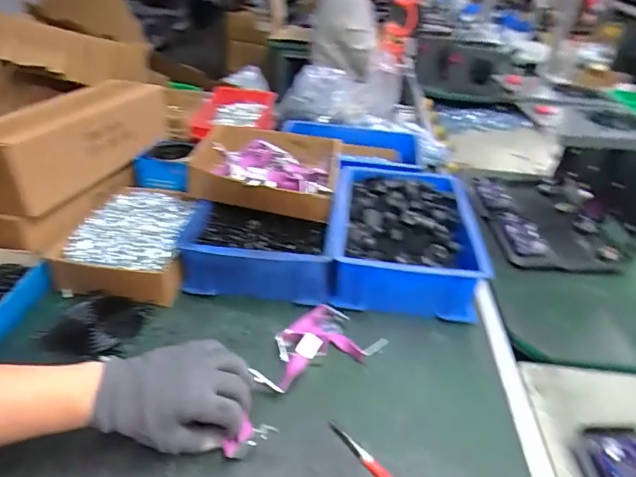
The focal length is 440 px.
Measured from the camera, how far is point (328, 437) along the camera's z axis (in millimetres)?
443

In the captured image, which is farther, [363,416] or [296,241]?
[296,241]

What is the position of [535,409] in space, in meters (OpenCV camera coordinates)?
(0.245, 0.193, 0.489)

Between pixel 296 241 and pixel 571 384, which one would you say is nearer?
pixel 571 384

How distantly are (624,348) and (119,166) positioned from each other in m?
0.77

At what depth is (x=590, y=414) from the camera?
1.572 ft

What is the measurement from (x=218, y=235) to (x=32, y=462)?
341 millimetres

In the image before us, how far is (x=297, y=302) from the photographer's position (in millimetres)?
596

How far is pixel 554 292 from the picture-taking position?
2.114 ft

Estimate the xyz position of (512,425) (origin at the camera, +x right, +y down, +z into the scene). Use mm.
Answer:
(206, 198, 460)

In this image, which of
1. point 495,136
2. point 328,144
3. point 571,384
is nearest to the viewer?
point 571,384

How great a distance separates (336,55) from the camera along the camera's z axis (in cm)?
179.9

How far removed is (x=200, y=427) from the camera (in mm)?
401

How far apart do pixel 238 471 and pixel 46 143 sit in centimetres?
51.7

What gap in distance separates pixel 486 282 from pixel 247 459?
0.35 meters

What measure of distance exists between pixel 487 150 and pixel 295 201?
2.931 feet

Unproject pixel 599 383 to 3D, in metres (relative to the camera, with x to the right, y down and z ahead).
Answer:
(0.337, 0.174, 0.519)

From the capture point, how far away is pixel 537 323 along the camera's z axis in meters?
0.59

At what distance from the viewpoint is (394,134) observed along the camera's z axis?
3.341 feet

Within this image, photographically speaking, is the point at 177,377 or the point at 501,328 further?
the point at 501,328

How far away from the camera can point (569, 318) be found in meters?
0.60

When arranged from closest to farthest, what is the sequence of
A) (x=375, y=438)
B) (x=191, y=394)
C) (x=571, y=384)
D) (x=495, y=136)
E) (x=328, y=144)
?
(x=191, y=394)
(x=375, y=438)
(x=571, y=384)
(x=328, y=144)
(x=495, y=136)

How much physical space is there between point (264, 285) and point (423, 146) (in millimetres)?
592
